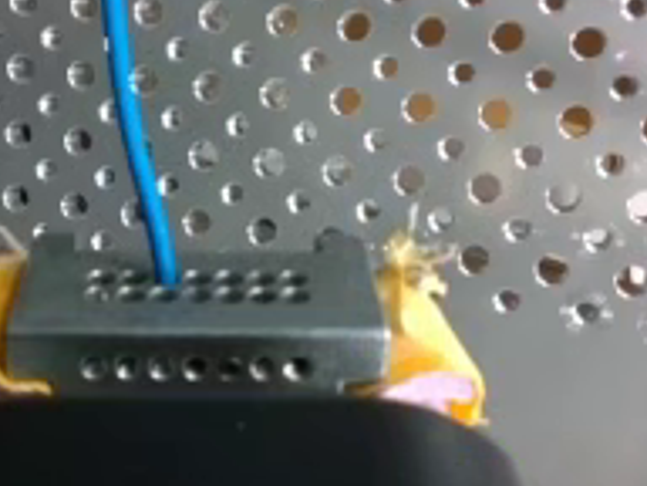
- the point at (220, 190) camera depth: 12 inches.
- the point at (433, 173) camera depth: 11 inches.
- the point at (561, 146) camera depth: 11 inches.
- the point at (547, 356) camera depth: 11 inches.
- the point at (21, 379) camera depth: 4 inches.
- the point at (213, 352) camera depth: 4 inches.
